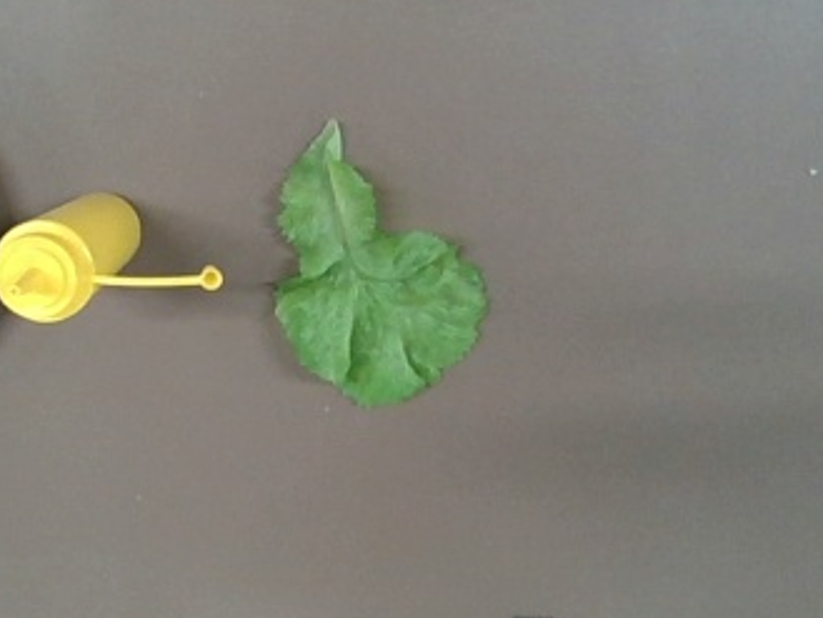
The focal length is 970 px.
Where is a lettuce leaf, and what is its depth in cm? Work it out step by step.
Pixel: (378, 309)
Edges: (281, 204), (442, 372)
Apparent size = √((442 − 281)² + (372 − 204)²) = 233 px
Physical size ≈ 14.1 cm
Depth = focal length × physical size ÷ apparent size = 970 × 14.1 ÷ 233 = 58.7 cm
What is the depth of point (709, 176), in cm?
57.1
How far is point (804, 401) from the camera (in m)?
0.600
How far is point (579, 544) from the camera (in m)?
0.621
